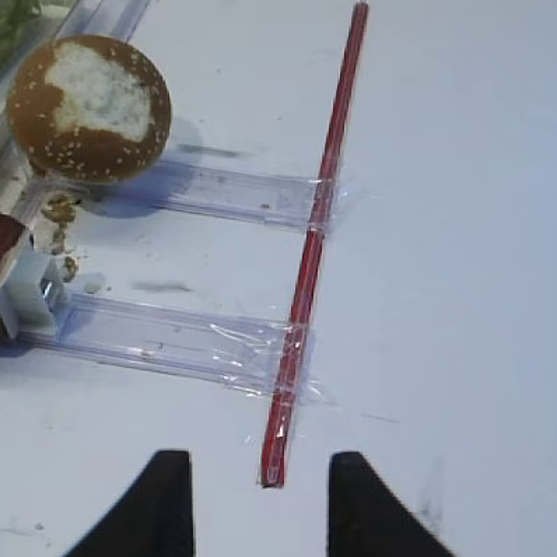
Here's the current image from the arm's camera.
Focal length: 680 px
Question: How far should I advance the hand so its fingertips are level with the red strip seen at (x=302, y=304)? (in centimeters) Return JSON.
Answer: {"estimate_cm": 23.6}

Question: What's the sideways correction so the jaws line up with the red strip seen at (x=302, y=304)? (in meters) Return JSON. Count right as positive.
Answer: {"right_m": 0.024}

